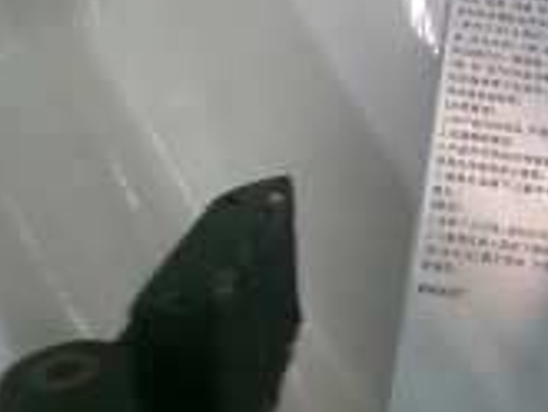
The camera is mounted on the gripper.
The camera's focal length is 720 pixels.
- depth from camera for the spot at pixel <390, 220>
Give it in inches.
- The camera sees the spot at pixel <390, 220> at a depth of 9.1 inches.
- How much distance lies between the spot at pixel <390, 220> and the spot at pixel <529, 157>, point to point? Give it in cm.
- A string stretched from the spot at pixel <390, 220> to the spot at pixel <529, 157> would measure 9.6 centimeters.
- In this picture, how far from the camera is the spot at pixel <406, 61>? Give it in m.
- Relative to the camera, the spot at pixel <406, 61> sits at a depth of 0.238 meters.
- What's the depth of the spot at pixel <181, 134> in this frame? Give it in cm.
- Relative to the camera, the spot at pixel <181, 134> sits at a depth of 25.1 centimeters.
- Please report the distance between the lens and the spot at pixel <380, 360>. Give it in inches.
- From the viewpoint of this photo, the spot at pixel <380, 360> is 8.8 inches away.
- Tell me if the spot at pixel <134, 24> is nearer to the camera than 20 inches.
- Yep.
